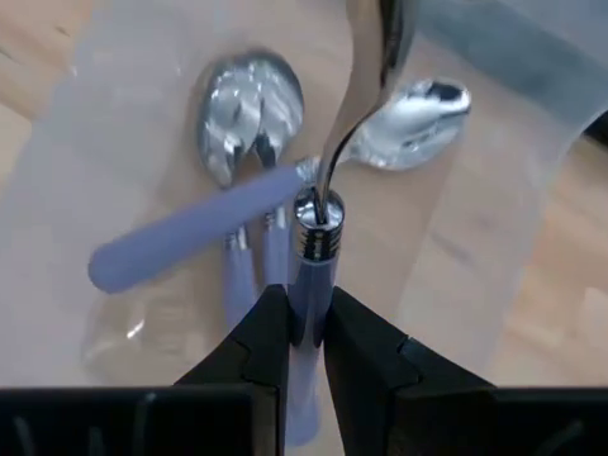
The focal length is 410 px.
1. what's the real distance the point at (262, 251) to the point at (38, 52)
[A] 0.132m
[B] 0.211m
[A]
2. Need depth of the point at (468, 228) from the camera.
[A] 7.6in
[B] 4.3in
[A]
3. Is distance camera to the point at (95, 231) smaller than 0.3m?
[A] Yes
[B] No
[A]
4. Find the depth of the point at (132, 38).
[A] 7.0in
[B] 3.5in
[A]
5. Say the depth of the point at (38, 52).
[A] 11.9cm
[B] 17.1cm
[B]
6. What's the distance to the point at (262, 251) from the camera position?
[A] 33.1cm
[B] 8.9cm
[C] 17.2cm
[C]
